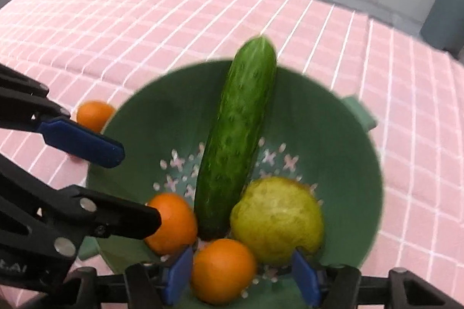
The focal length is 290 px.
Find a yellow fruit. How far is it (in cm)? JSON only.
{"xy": [278, 217], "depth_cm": 18.0}
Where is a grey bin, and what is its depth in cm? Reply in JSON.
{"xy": [458, 8], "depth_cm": 83.0}
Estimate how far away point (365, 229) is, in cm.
16.6
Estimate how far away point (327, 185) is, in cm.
22.6
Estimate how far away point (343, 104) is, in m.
0.200
